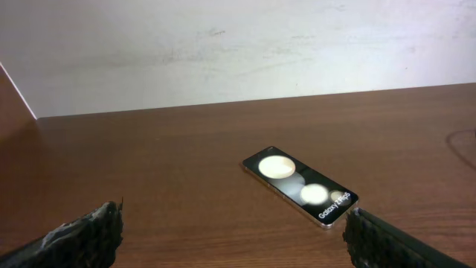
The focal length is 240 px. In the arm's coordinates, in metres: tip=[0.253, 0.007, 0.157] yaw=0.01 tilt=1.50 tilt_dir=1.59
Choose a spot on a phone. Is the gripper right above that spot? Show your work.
Phone: pixel (299, 187)
Going straight down, the gripper lands: below the picture
Offset right in the picture ≈ 0.069 m
Offset up in the picture ≈ 0.188 m
Picture right, in the arm's axes = (cos(yaw), sin(yaw)) = (cos(0.01), sin(0.01)) = (1.000, 0.010)
Picture up, in the arm's axes = (-sin(yaw), cos(yaw)) = (-0.010, 1.000)
Move = offset right × picture right + offset up × picture up = 0.069 × (1.000, 0.010) + 0.188 × (-0.010, 1.000) = (0.067, 0.189) m
New position = tip + move = (0.253, 0.007) + (0.067, 0.189) = (0.320, 0.196) m
Length of the move = √(0.067² + 0.189²) = 0.201 m
Lined up (within 0.02 m)? 0.201 ≥ 0.02, so no
